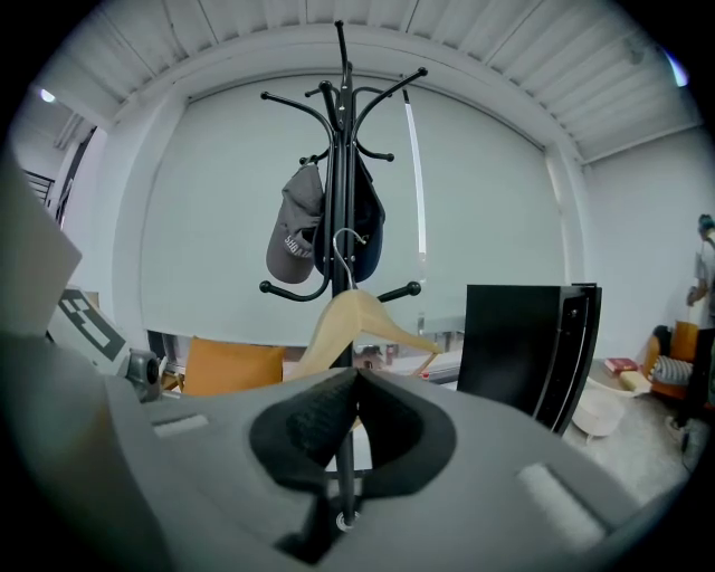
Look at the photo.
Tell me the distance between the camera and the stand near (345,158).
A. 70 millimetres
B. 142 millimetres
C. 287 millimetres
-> C. 287 millimetres
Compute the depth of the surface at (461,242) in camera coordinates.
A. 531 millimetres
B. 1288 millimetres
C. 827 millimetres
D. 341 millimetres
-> C. 827 millimetres
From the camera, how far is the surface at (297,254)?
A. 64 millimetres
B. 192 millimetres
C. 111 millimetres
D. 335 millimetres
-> D. 335 millimetres
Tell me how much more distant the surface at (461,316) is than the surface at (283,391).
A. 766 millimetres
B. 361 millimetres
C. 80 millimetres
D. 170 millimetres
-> A. 766 millimetres
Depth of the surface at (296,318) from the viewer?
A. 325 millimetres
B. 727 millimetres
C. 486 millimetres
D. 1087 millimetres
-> B. 727 millimetres
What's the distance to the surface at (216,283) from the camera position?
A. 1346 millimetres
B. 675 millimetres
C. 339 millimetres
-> B. 675 millimetres
